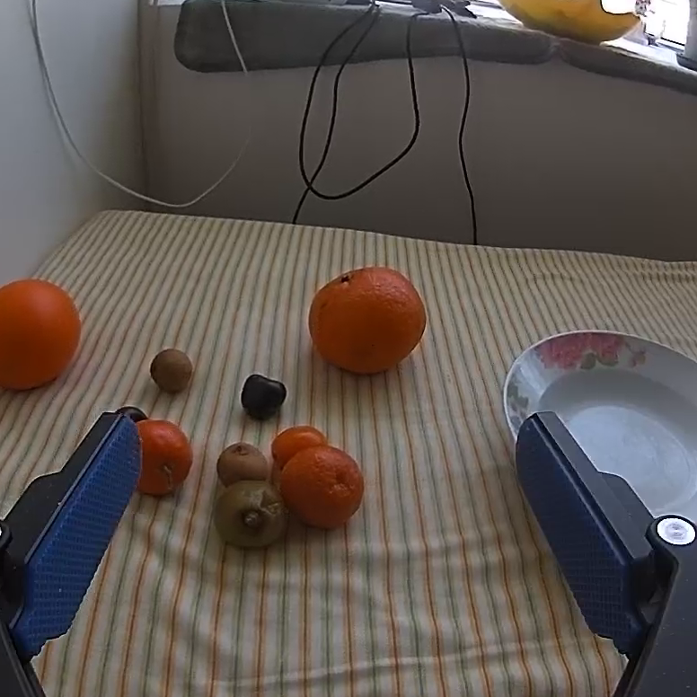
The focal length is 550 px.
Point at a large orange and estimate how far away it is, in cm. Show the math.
Pixel: (366, 319)
Edge pixels: (311, 335), (424, 307)
Size in pixels = sqrt((424 - 311)**2 + (335 - 307)**2) = 116 px
Real size ~ 7.0 cm
Depth = focal length * real size / size in pixels = 550 * 7.0 / 116 = 33.2 cm
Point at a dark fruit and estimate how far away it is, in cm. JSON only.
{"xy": [247, 510], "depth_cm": 21.7}
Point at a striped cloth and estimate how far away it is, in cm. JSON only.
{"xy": [407, 656], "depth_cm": 18.2}
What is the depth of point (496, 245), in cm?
65.1
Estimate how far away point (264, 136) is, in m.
0.595
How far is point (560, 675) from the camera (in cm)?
16.9
